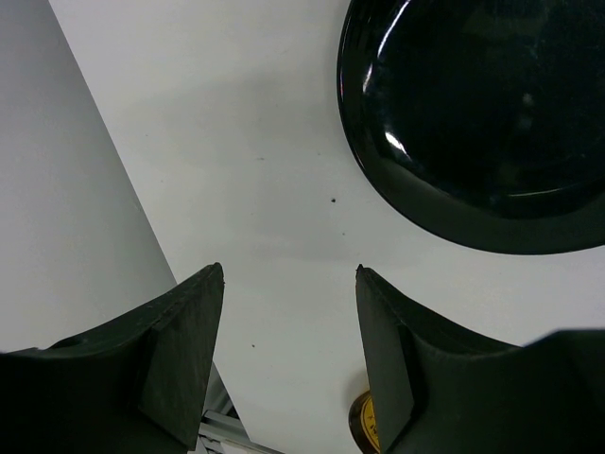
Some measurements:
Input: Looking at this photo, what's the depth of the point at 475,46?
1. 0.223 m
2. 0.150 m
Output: 2
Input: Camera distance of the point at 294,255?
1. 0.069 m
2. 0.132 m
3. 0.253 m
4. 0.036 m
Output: 3
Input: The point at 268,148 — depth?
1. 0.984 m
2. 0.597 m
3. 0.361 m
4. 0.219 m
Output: 4
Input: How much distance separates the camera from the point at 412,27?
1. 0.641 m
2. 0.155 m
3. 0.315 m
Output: 2
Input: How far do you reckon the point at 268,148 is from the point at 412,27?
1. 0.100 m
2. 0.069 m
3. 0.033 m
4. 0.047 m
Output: 1
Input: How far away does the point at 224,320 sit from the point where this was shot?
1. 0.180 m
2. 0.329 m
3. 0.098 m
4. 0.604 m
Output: 2
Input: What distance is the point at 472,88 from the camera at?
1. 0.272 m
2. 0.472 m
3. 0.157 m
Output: 3
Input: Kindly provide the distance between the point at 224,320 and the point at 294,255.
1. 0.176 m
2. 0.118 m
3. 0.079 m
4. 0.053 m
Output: 2
